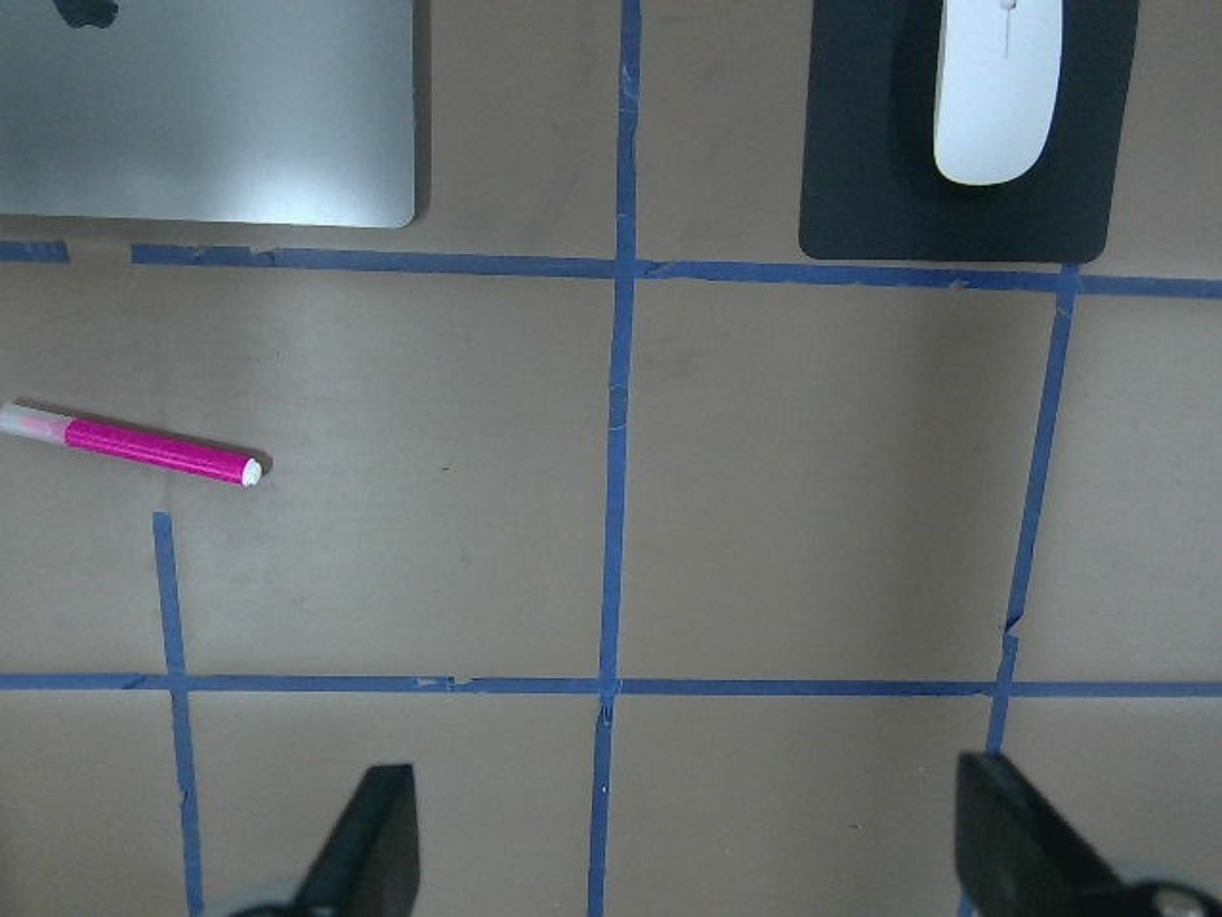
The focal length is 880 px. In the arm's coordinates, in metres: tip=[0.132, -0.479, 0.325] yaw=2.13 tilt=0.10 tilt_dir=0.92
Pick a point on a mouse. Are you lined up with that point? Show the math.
Mouse: at (997, 88)
Going straight down, the gripper lands at: (616, 451)
Offset right in the picture ~ 0.186 m
Offset up in the picture ~ 0.181 m
Picture right, in the arm's axes = (cos(yaw), sin(yaw)) = (cos(2.13), sin(2.13)) = (-0.531, 0.848)
Picture up, in the arm's axes = (-sin(yaw), cos(yaw)) = (-0.848, -0.531)
Move = offset right * picture right + offset up * picture up = 0.186 * (-0.531, 0.848) + 0.181 * (-0.848, -0.531) = (-0.252, 0.062) m
Goal = tip + move = (0.132, -0.479) + (-0.252, 0.062) = (-0.120, -0.417) m
Length of the move = sqrt((-0.252)**2 + 0.062**2) = 0.260 m
Lined up (within 0.02 m)? 0.260 >= 0.02, so no
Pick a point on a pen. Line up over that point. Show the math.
Pen: at (132, 442)
Going straight down, the gripper lands at: (616, 451)
Offset right in the picture ~ -0.254 m
Offset up in the picture ~ 0.013 m
Picture right, in the arm's axes = (cos(yaw), sin(yaw)) = (cos(2.13), sin(2.13)) = (-0.531, 0.848)
Picture up, in the arm's axes = (-sin(yaw), cos(yaw)) = (-0.848, -0.531)
Move = offset right * picture right + offset up * picture up = -0.254 * (-0.531, 0.848) + 0.013 * (-0.848, -0.531) = (0.124, -0.222) m
Goal = tip + move = (0.132, -0.479) + (0.124, -0.222) = (0.256, -0.701) m
Length of the move = sqrt(0.124**2 + (-0.222)**2) = 0.254 m
Lined up already (within 0.02 m)? 0.254 >= 0.02, so no
